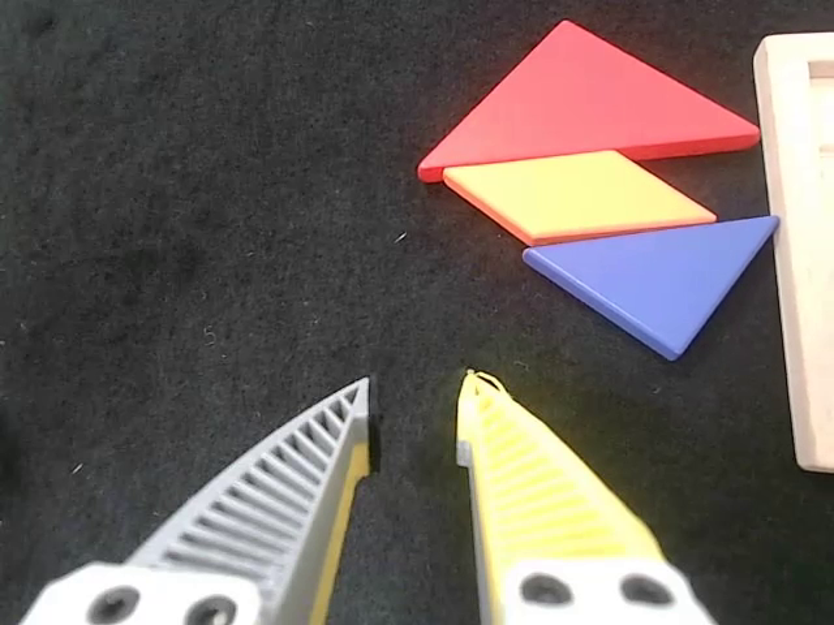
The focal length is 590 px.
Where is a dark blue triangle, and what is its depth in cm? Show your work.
Location: (658, 274)
Opposite edges: (649, 232), (666, 359)
Size in the image = sqrt((666 - 649)^2 + (359 - 232)^2) = 128 px
Real size ≈ 3.3 cm
Distance = focal length * real size / size in the image = 590 * 3.3 / 128 = 15.2 cm
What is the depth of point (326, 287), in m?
0.172
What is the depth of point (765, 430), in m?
0.144
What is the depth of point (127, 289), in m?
0.181
